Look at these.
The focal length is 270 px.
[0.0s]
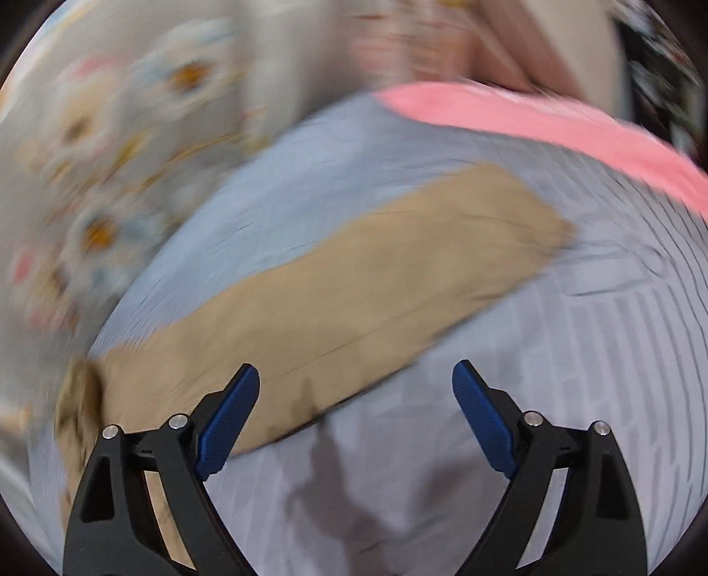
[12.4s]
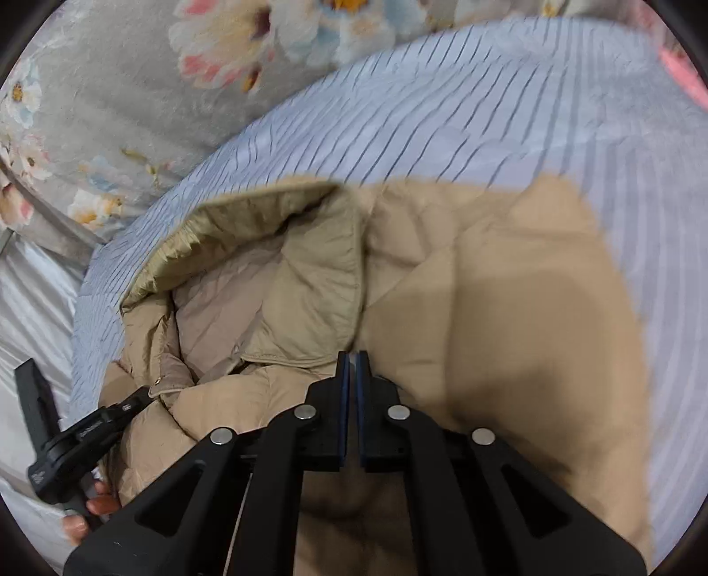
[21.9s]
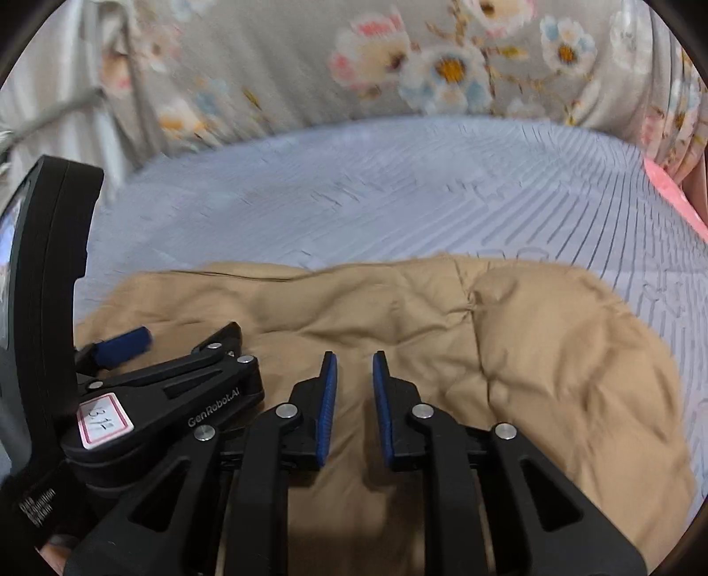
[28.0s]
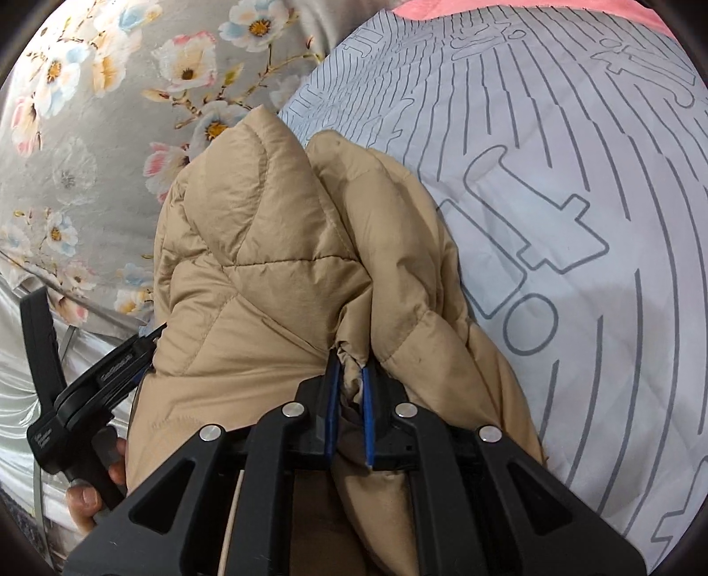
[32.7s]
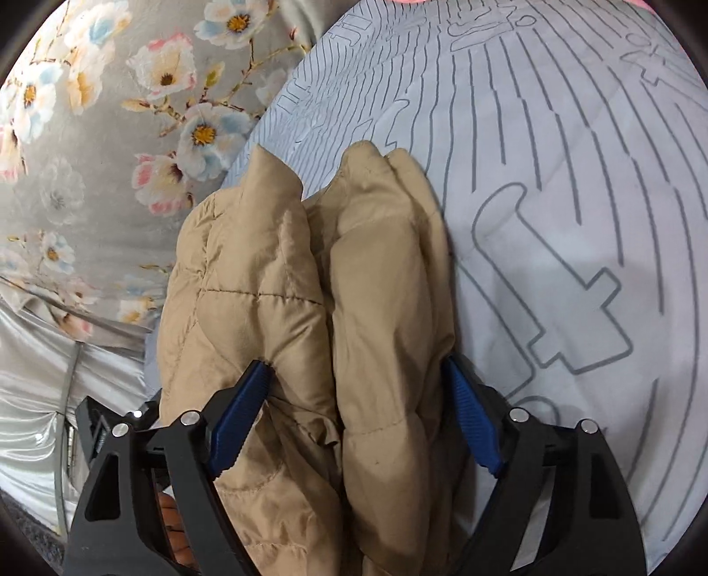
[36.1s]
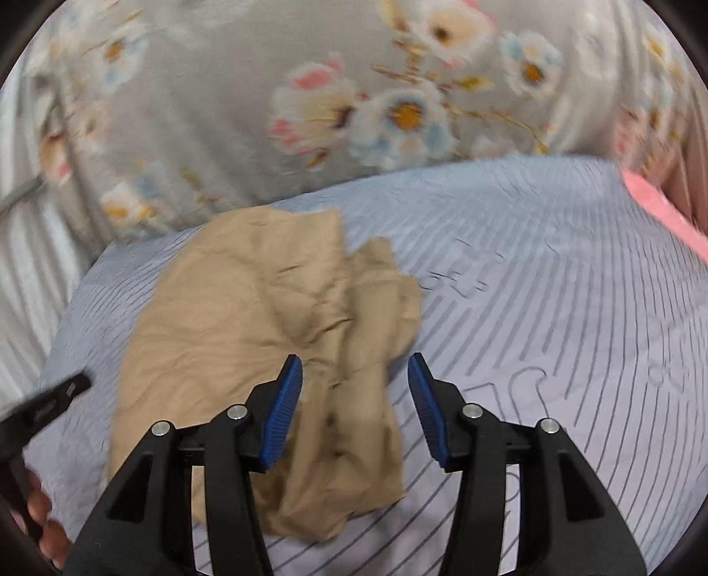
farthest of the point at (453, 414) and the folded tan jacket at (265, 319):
folded tan jacket at (265, 319)
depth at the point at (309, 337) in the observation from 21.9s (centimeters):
15.0
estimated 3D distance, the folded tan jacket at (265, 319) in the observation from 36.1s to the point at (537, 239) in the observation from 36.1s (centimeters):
36.9
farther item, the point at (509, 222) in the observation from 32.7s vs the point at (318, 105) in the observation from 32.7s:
point at (318, 105) in the observation from 32.7s
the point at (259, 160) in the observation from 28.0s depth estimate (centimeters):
11.5
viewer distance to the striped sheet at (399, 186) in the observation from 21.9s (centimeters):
36.7
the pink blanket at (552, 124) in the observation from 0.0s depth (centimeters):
29.2
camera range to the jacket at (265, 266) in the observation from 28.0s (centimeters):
11.7
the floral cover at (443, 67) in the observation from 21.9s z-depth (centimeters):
41.5
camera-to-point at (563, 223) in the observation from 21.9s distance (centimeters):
25.3
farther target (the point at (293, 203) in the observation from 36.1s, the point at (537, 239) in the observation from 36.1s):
point at (293, 203) in the observation from 36.1s
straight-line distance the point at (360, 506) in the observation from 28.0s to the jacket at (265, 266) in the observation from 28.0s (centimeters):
10.4
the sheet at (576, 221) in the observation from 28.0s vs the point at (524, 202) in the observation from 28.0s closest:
sheet at (576, 221) in the observation from 28.0s
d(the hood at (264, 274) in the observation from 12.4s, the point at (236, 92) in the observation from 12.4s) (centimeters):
34.1
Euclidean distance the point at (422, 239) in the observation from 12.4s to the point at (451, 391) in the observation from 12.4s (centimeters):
7.4
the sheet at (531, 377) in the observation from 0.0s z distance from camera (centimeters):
14.3
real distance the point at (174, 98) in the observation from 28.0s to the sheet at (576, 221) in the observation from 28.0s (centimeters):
78.1
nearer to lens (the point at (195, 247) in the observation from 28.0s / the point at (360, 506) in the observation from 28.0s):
point at (360, 506) in the observation from 28.0s
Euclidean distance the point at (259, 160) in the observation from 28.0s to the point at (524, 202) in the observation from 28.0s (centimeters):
13.4
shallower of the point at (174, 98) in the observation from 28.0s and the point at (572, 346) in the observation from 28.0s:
point at (572, 346) in the observation from 28.0s
